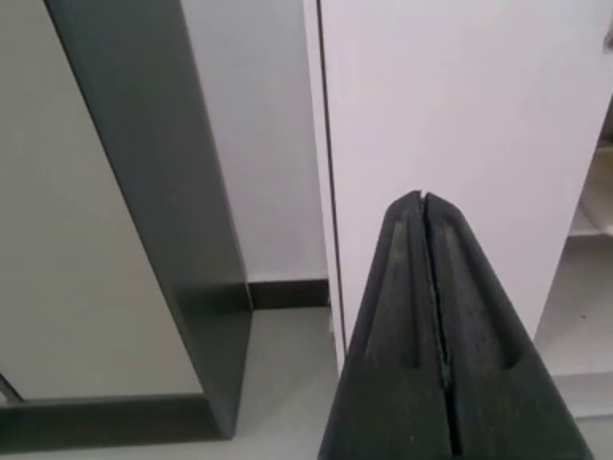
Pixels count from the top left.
<question>What's the distance from my viewpoint to point [156, 279]?</question>
<answer>approx. 61.2cm</answer>
<question>Compute the depth of point [529, 175] in camera coordinates.</question>
<answer>approx. 50.4cm</answer>
<question>nearer the camera? point [308, 89] or point [61, 48]</question>
<answer>point [61, 48]</answer>
<question>Would you say point [182, 427] sits under 40cm away from the camera?</question>
<answer>no</answer>
<question>Where along the depth axis is point [427, 69], counting from the camera?</question>
<answer>approx. 43.1cm</answer>
